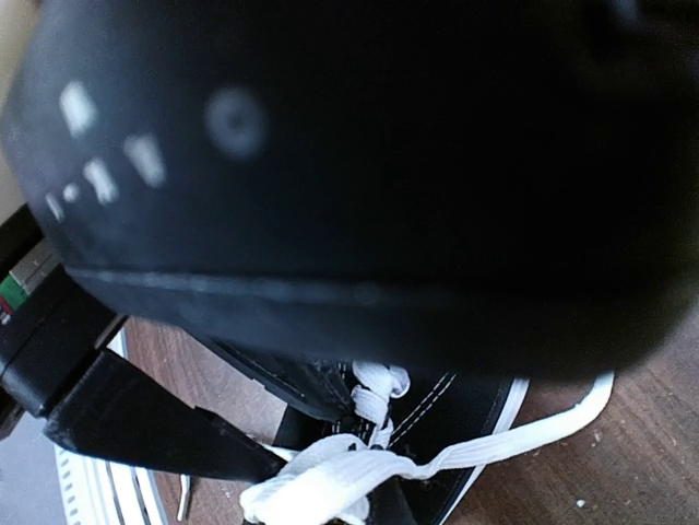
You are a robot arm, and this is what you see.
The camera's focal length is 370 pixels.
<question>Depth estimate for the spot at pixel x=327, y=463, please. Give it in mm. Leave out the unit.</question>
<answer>78</answer>
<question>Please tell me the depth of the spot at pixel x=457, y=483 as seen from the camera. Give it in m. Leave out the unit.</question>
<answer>0.110</answer>
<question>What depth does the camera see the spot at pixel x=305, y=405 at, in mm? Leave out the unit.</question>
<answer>106</answer>
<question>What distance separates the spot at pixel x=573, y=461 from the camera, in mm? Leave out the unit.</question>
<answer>112</answer>
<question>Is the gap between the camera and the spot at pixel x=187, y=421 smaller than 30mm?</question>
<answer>no</answer>
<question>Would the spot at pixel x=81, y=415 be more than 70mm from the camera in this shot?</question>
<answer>no</answer>
